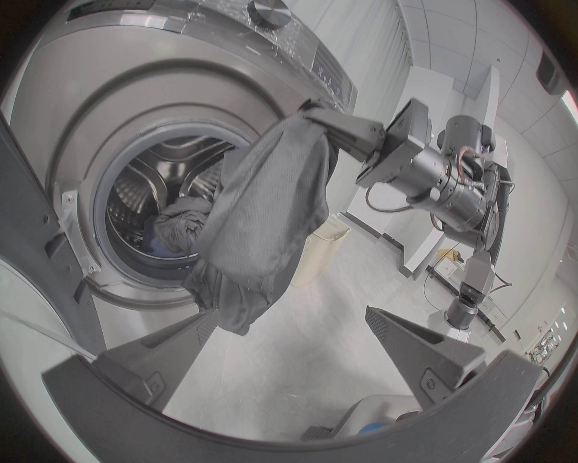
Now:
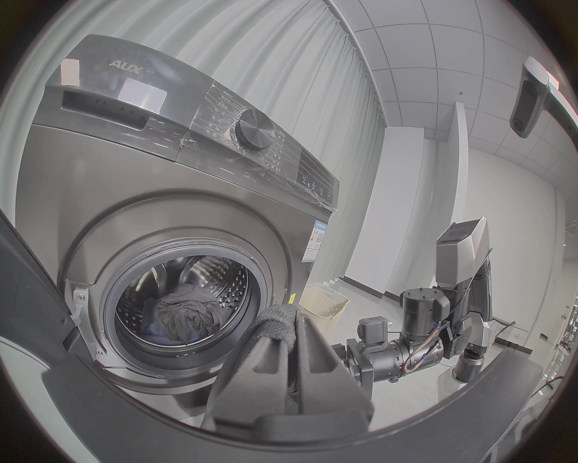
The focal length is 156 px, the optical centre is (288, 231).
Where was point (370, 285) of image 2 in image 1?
[369, 225]
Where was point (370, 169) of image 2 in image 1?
[388, 104]
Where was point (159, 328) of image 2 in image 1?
[159, 242]
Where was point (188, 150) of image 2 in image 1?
[195, 23]
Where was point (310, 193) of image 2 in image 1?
[326, 89]
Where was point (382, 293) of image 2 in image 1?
[380, 234]
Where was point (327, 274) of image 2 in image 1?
[329, 206]
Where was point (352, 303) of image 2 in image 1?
[352, 238]
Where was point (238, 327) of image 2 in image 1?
hidden
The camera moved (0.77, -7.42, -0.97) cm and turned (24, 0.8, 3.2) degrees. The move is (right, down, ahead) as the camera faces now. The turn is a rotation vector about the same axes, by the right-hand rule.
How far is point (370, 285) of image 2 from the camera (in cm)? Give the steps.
In image 1: (369, 225)
Lens distortion: too large to triangulate
Depth ≈ 226.2 cm
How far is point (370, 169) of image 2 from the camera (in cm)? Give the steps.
In image 1: (388, 104)
Lens distortion: too large to triangulate
Depth ≈ 206.8 cm
